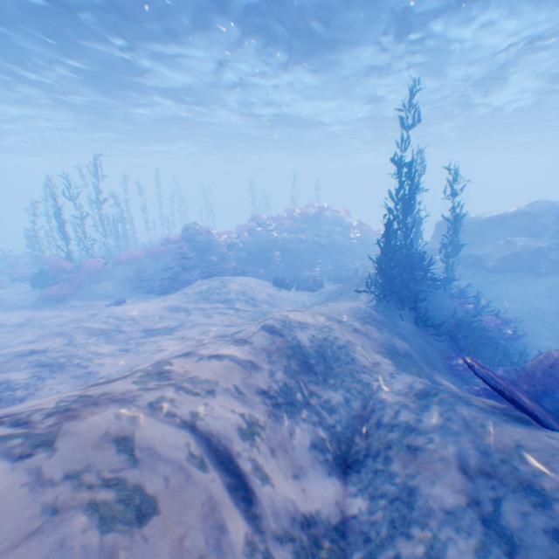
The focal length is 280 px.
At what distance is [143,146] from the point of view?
3966 centimetres

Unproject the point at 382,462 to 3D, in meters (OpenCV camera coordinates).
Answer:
(1.44, 2.57, 3.92)

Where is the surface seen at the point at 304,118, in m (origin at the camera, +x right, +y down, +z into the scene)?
(2.45, -15.86, 27.52)

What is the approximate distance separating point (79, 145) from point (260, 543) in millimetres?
49194

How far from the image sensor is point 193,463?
282 cm

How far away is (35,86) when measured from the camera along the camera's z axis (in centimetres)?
1867

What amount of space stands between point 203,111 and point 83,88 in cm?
884

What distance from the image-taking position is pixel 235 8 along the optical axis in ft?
37.8

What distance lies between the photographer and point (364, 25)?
12867mm

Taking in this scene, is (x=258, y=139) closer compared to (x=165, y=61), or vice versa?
(x=165, y=61)

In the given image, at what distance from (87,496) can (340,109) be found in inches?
1152

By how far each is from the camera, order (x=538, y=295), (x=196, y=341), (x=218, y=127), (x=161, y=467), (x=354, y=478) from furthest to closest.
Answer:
(x=218, y=127) → (x=538, y=295) → (x=196, y=341) → (x=354, y=478) → (x=161, y=467)

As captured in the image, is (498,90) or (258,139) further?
(258,139)

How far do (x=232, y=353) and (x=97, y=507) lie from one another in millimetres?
2728

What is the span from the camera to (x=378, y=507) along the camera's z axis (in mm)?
3441

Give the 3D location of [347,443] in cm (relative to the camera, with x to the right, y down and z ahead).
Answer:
(105, 253, 432)

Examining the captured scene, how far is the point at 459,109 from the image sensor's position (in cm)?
2577

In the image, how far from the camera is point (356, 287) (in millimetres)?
10789

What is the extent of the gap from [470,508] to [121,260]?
18755 millimetres

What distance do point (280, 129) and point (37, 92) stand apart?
70.3ft

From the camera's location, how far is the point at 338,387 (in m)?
5.03

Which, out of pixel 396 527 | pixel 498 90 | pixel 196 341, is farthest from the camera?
pixel 498 90

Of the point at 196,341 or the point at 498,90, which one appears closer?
the point at 196,341
